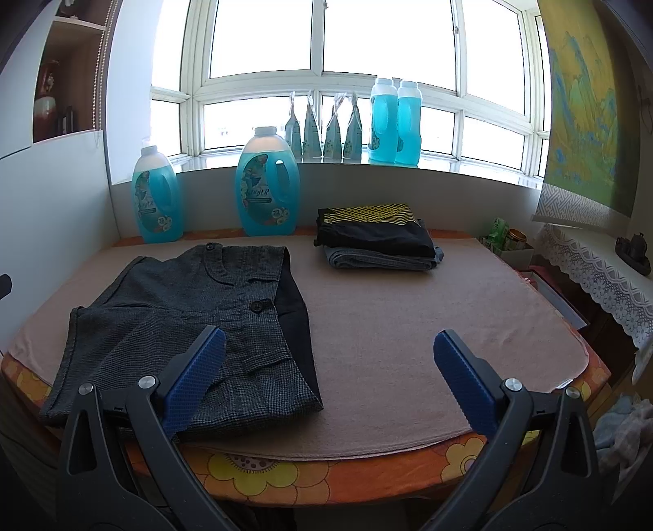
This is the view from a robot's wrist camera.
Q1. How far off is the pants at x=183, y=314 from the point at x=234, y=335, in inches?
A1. 3.8 in

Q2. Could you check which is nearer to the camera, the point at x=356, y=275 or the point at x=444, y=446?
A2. The point at x=444, y=446

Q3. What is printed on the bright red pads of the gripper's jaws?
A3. The pads on the gripper's jaws are blue, not red, and no print is visible on them.

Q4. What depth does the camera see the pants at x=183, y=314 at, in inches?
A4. 12.2 in

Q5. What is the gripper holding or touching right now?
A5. Nothing; its jaws are open and empty.

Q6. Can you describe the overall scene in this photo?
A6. A table with a pinkish cloth over an orange floral cover stands by a wide curved window, with a dark garment laid out on the left and a folded stack of clothes further back. Turquoise bottles and pouches stand on the windowsill and at the back of the table. Two black gripper arms with blue pads reach in from the bottom of the view.

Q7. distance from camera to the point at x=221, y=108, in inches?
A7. 46.4 in

